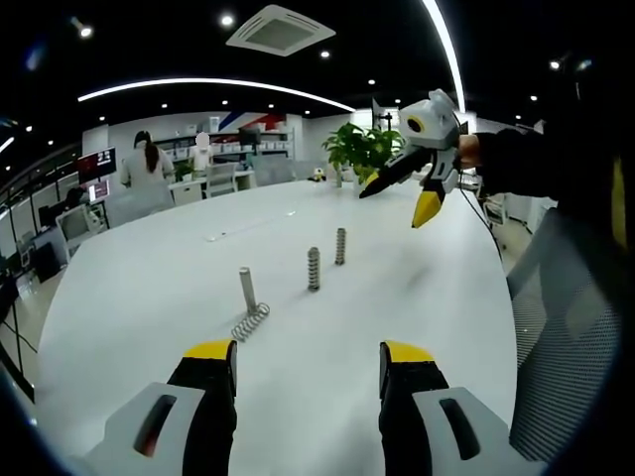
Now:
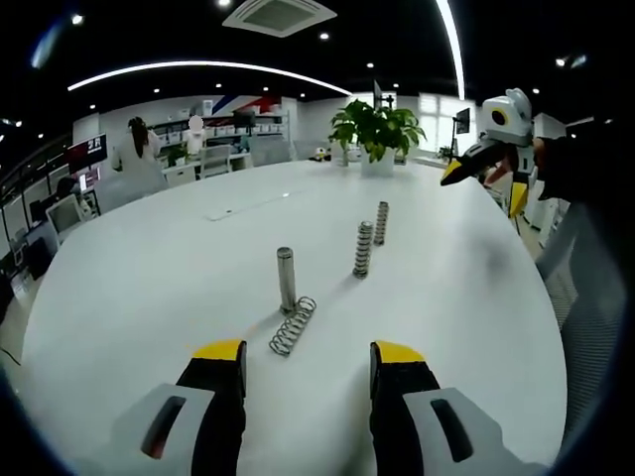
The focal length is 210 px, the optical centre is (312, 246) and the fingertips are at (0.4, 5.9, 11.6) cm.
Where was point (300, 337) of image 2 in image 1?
[253, 331]
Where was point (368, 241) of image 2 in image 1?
[316, 262]
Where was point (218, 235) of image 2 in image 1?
[214, 254]
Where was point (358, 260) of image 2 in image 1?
[310, 277]
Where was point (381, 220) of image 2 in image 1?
[340, 244]
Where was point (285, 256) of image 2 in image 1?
[244, 273]
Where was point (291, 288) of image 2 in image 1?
[251, 295]
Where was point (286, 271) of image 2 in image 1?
[246, 283]
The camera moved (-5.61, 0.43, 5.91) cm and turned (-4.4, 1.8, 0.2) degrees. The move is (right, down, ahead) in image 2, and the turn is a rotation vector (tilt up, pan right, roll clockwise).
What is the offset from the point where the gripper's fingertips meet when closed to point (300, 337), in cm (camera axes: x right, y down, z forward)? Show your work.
In image 1: (253, 331)
Lens distortion: too large to triangulate
Estimated depth ≈ 14.8 cm
Right of the camera ≈ -0.9 cm
Down from the camera ≈ 6.8 cm
Offset = (right, down, depth) - fingertips = (-0.9, 6.8, 14.8) - (0.4, 5.9, 11.6) = (-1.3, 0.9, 3.2) cm
Between the fingers? no
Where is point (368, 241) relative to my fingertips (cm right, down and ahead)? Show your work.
In image 1: (316, 262)
Lens distortion: small
Without the rotation = (316, 262) rotated by (4.4, -1.8, -0.2) degrees = (309, 246)
Parallax in x = 309 - 368 = -59 px
Pixels from centre = 309 - 312 = -3 px
Depth = (focal length * move right - pixels from centre * move ahead) / parallax = (210 * (-5.61) - (-3) * 5.91) / (-59) = (-1178.1 - (-17.73)) / (-59) = -1160.37 / (-59) = 19.7 cm
Right of the camera = (x - centre x) * depth / focal length = (368 - 312) * 19.7 / 210 = 5.3 cm
Down from the camera = (y - centre y) * depth / focal length = (241 - 246) * 19.7 / 210 = -0.5 cm
Offset = (right, down, depth) - fingertips = (5.3, -0.5, 19.7) - (0.4, 5.9, 11.6) = (4.9, -6.4, 8.1) cm
Between the fingers? no
